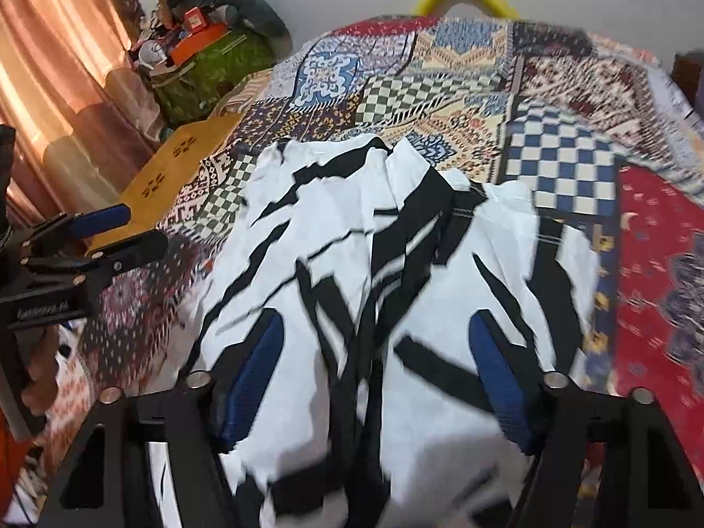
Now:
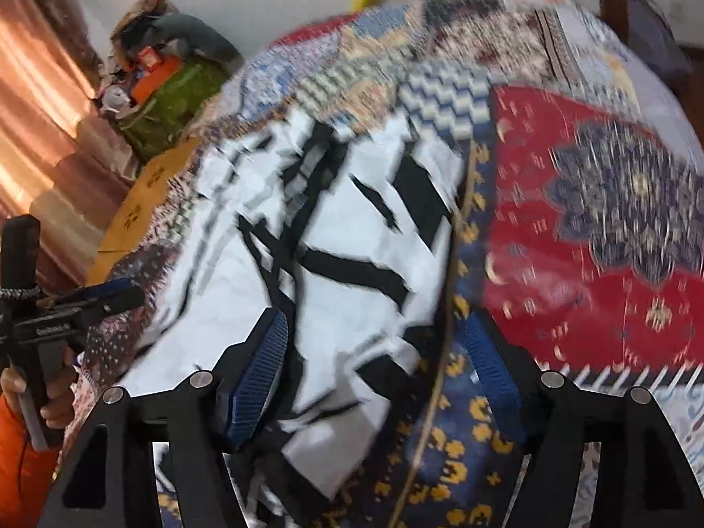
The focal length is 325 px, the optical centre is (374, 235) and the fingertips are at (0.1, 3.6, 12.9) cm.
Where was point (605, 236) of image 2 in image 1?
[703, 361]
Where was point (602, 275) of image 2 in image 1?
[698, 402]
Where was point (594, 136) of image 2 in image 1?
out of view
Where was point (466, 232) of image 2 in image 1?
[595, 341]
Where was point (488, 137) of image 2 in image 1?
[611, 221]
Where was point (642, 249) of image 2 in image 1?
out of view
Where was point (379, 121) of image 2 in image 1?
[483, 163]
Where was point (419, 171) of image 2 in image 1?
[559, 273]
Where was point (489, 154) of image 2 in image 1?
[613, 246]
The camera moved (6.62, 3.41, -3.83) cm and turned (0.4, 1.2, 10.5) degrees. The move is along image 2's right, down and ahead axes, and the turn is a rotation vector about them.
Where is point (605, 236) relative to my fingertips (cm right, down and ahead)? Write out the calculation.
Match in image 1: (703, 361)
Lens distortion: too large to triangulate
Depth by eye ≈ 13.5 cm
Right of the camera ≈ 11.8 cm
Down from the camera ≈ 0.0 cm
Offset = (right, down, depth) − fingertips = (11.8, 0.0, 13.5) − (0.1, 3.6, 12.9) = (11.7, -3.6, 0.6) cm
Is that point where the fingertips would close? no
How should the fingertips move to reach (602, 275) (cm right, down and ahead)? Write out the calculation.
Match in image 1: (698, 402)
Lens distortion: too large to triangulate
Depth by eye ≈ 12.6 cm
Right of the camera ≈ 10.9 cm
Down from the camera ≈ 1.9 cm
Offset = (right, down, depth) − fingertips = (10.9, 1.9, 12.6) − (0.1, 3.6, 12.9) = (10.8, -1.7, -0.3) cm
Is that point where the fingertips would close? no
